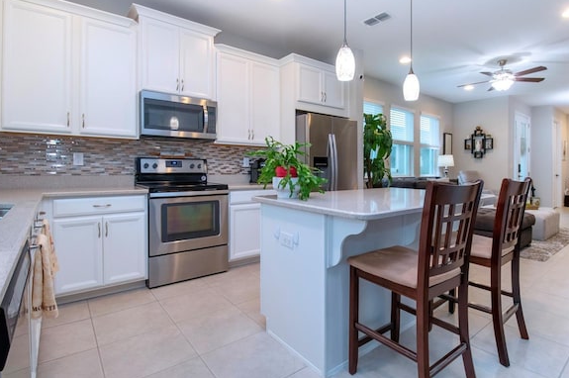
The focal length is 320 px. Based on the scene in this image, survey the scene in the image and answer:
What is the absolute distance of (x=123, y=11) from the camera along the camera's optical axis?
3141mm

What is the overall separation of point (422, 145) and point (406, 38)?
333cm

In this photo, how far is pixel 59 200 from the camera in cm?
244

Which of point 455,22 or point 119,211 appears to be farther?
point 455,22

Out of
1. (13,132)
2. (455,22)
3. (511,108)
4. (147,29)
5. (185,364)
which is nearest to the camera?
(185,364)

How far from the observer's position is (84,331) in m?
2.15

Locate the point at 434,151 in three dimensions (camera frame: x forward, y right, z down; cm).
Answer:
(723, 341, -85)

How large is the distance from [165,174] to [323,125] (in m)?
1.87

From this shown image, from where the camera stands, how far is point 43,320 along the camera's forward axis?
2.20m

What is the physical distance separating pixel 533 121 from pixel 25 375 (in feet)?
34.5

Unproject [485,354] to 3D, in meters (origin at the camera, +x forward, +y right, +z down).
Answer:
(1.89, 1.17, 0.96)

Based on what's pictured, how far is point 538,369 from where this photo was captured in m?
1.75

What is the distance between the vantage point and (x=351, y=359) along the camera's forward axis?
5.63ft

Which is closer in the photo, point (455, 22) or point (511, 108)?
point (455, 22)

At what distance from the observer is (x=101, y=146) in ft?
10.0

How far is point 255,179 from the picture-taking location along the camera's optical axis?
3.95m

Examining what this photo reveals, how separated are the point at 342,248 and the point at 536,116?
9332 millimetres

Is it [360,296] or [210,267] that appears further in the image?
[210,267]

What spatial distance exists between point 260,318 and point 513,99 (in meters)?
7.58

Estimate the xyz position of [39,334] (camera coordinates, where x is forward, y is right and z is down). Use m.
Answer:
(1.89, -1.42, 0.84)

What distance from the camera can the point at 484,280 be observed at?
9.88 ft

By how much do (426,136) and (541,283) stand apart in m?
4.55

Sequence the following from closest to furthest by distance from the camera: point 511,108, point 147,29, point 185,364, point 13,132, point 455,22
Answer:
point 185,364, point 13,132, point 147,29, point 455,22, point 511,108
